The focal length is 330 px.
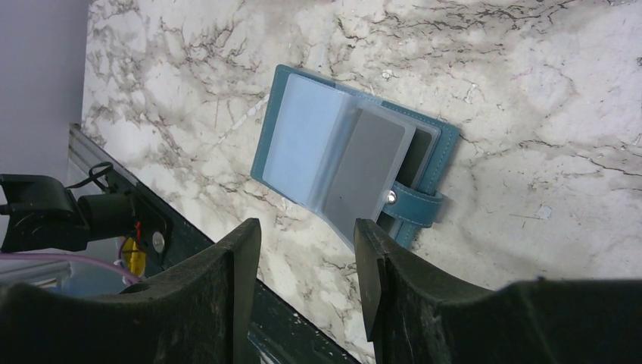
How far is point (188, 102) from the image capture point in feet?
1.243

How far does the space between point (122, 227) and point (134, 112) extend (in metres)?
0.163

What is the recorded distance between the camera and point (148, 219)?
0.446m

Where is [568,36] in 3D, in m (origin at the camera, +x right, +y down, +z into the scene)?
(0.126, -0.076, 0.167)

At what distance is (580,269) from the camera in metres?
0.171

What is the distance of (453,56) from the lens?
0.202 m

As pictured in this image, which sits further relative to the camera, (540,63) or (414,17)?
(414,17)

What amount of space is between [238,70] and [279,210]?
0.471 ft

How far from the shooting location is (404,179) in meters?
0.213

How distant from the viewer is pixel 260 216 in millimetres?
319

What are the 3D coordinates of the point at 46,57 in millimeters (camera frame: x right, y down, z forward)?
(-474, -217, 555)

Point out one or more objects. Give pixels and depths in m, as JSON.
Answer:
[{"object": "card holder", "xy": [303, 145], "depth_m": 0.259}, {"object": "grey card", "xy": [366, 169], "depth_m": 0.221}]

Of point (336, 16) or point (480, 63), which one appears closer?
point (480, 63)

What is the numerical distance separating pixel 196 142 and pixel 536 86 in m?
0.329

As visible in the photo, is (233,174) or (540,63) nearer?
(540,63)

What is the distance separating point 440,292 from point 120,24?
22.60 inches

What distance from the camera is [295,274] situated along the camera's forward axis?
11.63 inches

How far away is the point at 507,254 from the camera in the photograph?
19.1 centimetres
